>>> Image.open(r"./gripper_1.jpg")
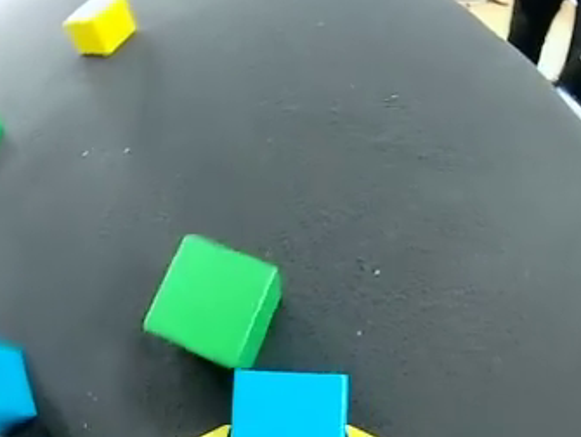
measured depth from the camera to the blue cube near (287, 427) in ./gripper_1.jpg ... 8.1 centimetres
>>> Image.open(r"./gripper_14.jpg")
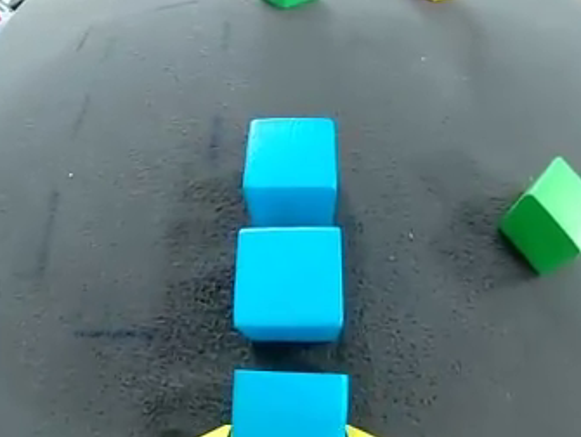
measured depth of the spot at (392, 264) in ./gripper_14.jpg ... 13.2 centimetres
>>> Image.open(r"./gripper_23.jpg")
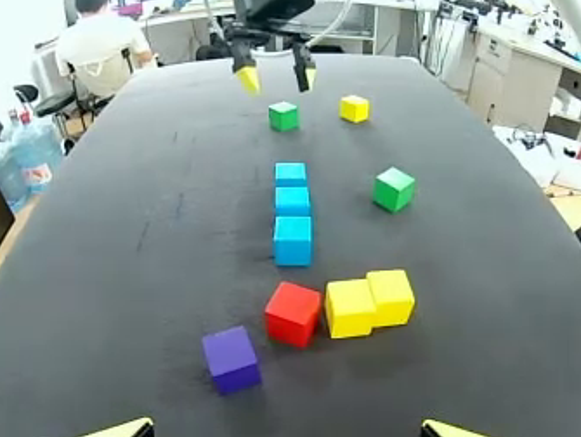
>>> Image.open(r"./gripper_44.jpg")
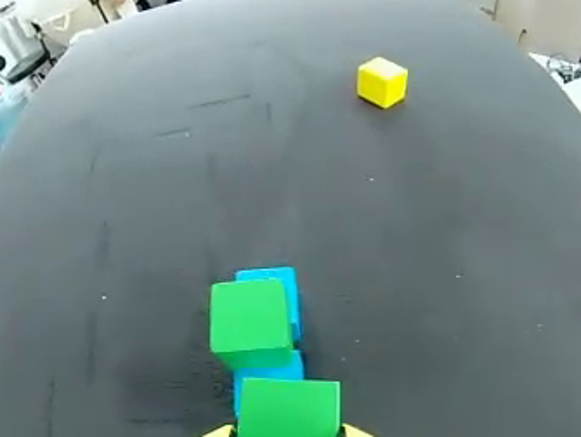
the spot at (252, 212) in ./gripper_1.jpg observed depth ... 14.3 centimetres
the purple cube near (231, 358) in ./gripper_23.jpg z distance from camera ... 21.3 centimetres
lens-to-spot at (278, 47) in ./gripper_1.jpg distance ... 19.2 centimetres
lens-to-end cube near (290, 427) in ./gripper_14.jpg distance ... 8.0 centimetres
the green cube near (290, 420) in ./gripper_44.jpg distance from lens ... 9.7 centimetres
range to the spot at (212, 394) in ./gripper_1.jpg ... 11.2 centimetres
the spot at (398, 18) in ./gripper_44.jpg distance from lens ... 42.1 centimetres
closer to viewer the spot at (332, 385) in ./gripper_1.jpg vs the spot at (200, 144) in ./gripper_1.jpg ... The spot at (332, 385) in ./gripper_1.jpg
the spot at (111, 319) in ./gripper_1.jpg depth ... 12.5 centimetres
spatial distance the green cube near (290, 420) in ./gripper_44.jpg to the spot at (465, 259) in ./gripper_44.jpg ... 16.2 centimetres
